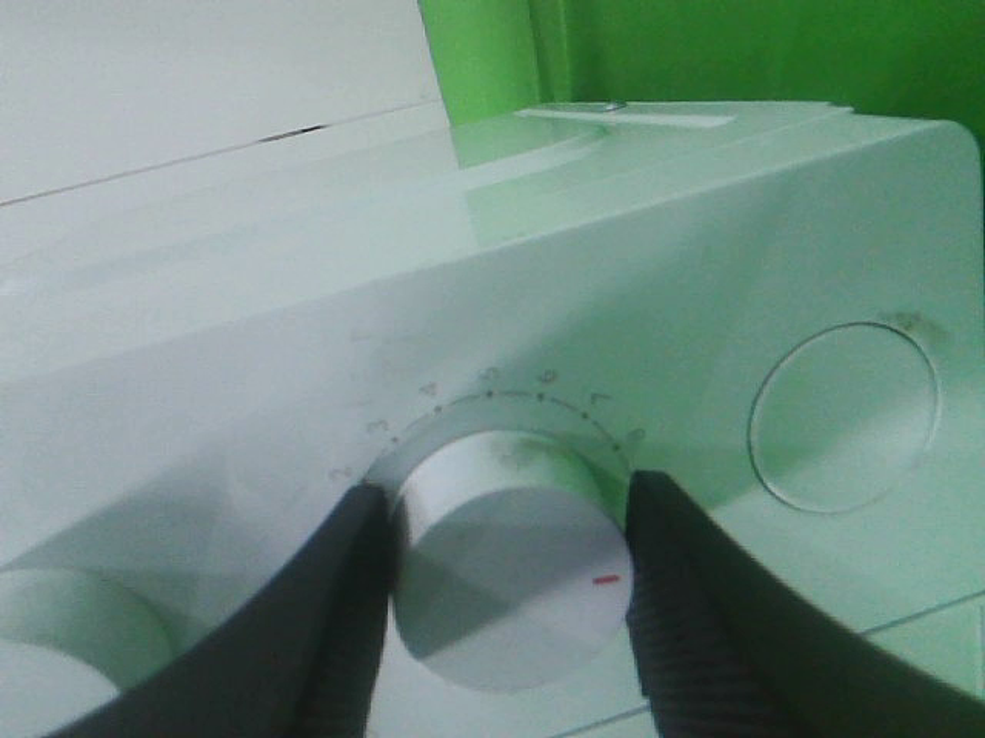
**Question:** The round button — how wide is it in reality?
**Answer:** approximately 3.4 centimetres

